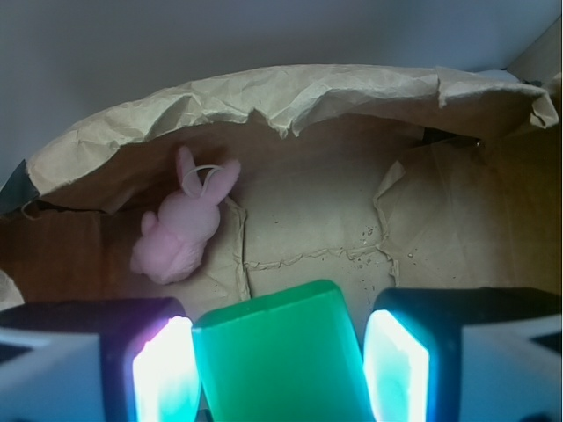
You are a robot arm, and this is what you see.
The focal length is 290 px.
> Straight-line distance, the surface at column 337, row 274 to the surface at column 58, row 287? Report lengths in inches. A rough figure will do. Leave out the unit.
7
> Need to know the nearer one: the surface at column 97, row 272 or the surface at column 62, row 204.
surface at column 62, row 204
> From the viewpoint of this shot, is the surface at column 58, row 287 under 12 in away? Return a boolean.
True
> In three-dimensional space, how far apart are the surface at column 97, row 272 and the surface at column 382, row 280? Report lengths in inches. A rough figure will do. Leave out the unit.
8
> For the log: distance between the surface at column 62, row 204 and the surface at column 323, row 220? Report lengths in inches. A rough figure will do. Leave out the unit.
7
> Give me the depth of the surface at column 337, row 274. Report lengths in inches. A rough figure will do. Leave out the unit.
8
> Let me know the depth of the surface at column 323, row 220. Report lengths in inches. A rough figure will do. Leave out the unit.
9
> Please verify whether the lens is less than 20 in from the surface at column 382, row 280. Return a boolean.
True
